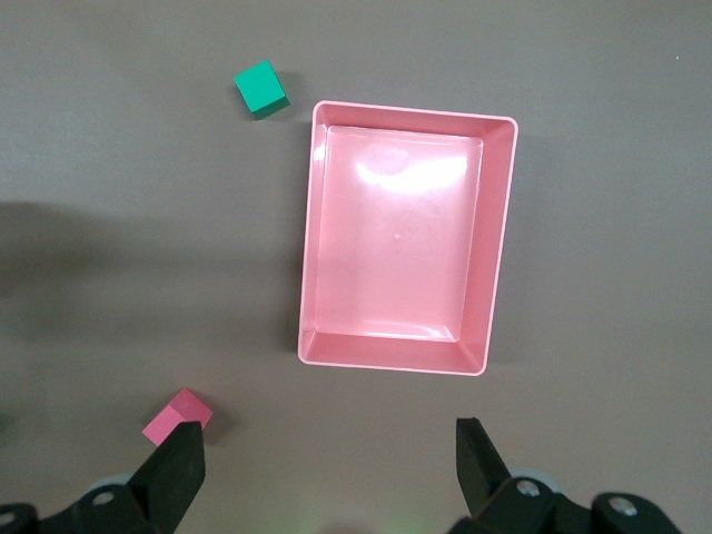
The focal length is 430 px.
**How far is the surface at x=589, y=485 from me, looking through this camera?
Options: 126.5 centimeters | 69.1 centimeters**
69.1 centimeters

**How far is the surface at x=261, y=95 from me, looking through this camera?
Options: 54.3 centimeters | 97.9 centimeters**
54.3 centimeters

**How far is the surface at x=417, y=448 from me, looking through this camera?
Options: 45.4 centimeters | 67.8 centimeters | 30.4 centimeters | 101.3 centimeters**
67.8 centimeters

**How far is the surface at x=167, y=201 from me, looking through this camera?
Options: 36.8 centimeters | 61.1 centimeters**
61.1 centimeters

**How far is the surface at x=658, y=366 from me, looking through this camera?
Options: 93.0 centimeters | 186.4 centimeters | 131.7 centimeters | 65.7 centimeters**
65.7 centimeters

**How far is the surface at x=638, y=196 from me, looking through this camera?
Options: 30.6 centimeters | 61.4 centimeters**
61.4 centimeters

